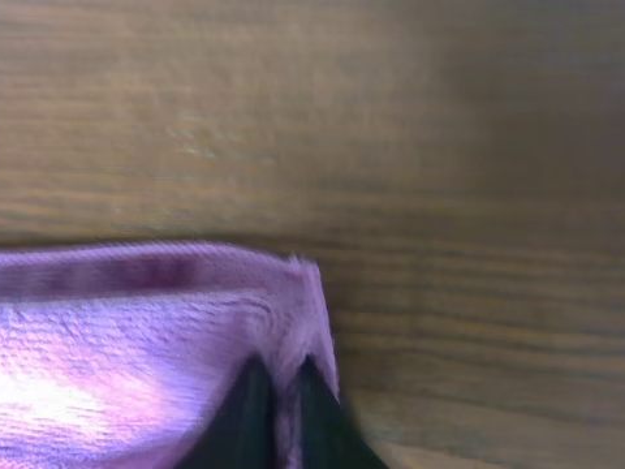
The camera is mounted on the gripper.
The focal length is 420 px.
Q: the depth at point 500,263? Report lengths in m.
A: 0.136 meters.
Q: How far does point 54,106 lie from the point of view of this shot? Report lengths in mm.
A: 145 millimeters.
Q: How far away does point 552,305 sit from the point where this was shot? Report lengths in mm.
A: 135 millimeters.
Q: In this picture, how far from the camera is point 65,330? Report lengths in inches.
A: 4.9 inches.
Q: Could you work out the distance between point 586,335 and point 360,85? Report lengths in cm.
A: 10.5 centimeters.
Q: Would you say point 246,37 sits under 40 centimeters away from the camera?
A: Yes.
